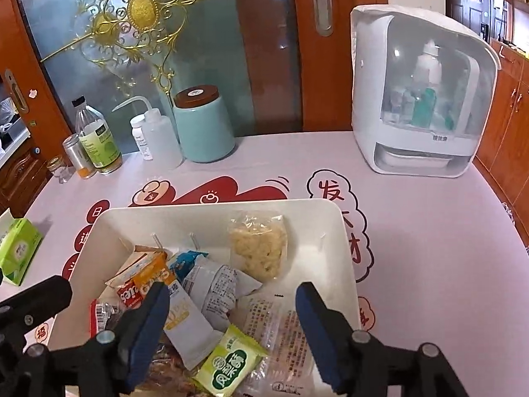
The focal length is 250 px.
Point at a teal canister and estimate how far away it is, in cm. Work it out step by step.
Position in the image: (204, 126)
Endpoints: (176, 131), (229, 117)
Size in pixels = √((229 - 176)² + (131 - 117)²) = 55 px
Real size ≈ 10.4 cm
Depth = focal length · real size / size in pixels = 250 · 10.4 / 55 = 47.3 cm
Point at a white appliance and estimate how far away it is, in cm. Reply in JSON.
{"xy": [422, 95], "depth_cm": 28.5}
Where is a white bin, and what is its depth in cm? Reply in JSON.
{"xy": [339, 240], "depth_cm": 25.5}
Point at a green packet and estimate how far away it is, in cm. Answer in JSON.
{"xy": [230, 365], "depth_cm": 20.4}
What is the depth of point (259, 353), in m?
0.207
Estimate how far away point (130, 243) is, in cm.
37.0
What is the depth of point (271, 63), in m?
0.457
